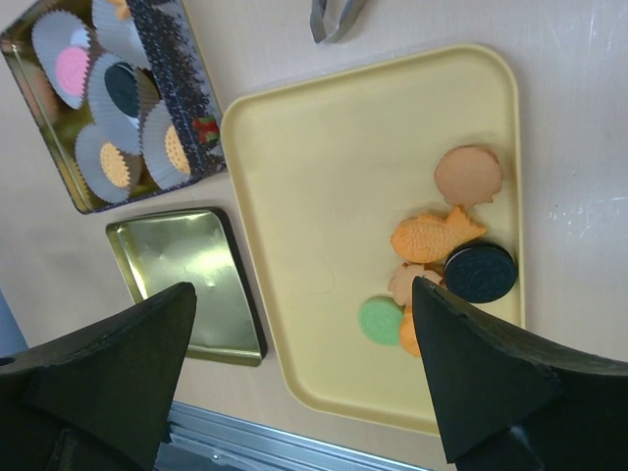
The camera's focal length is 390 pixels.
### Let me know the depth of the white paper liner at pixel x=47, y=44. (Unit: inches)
13.9 inches

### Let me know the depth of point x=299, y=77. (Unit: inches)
11.4 inches

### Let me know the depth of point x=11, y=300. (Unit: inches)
25.7 inches

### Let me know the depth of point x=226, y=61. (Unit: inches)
12.2 inches

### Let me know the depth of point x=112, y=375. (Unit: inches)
3.5 inches

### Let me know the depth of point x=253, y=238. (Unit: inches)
13.9 inches

